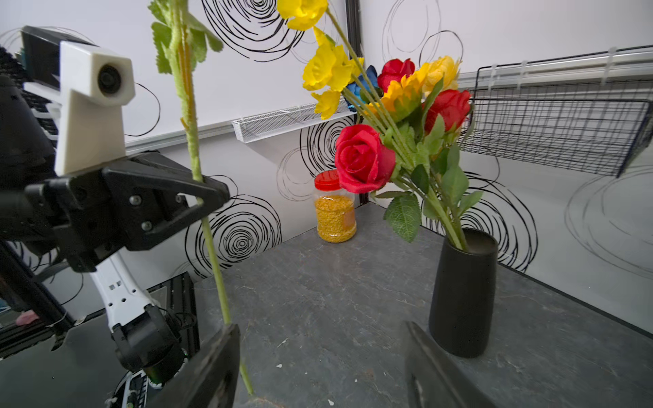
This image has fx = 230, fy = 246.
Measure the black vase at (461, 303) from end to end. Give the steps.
True size ≈ 20.8 cm
Endpoints: (454, 354), (473, 229)
Apparent size = √((473 - 454)² + (354 - 229)²) = 126 px
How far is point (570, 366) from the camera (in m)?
0.381
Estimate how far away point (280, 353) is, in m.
0.467
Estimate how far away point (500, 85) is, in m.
0.471
